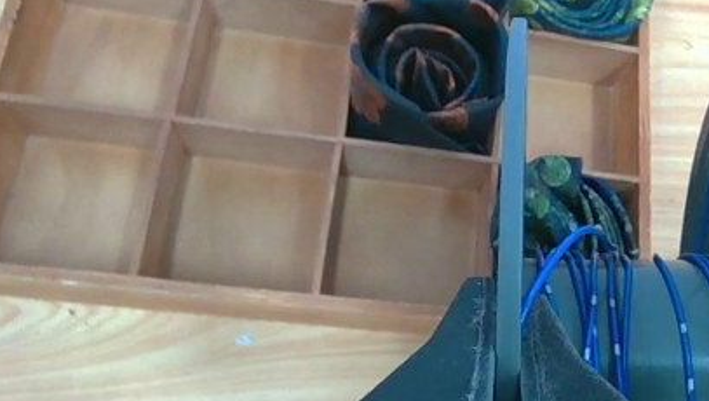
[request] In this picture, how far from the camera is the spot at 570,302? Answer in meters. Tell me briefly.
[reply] Roughly 0.160 meters.
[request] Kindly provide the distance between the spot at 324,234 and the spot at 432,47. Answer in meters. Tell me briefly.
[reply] approx 0.125 meters
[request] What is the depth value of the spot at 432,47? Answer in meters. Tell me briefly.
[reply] About 0.427 meters.
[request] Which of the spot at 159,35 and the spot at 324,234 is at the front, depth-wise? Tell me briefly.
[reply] Going with the spot at 324,234.
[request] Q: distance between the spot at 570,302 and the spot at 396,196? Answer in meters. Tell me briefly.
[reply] That's roughly 0.282 meters.
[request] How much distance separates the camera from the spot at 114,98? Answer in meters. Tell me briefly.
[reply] Looks like 0.455 meters.
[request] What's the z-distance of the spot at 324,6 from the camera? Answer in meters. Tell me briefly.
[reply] Roughly 0.440 meters from the viewpoint.
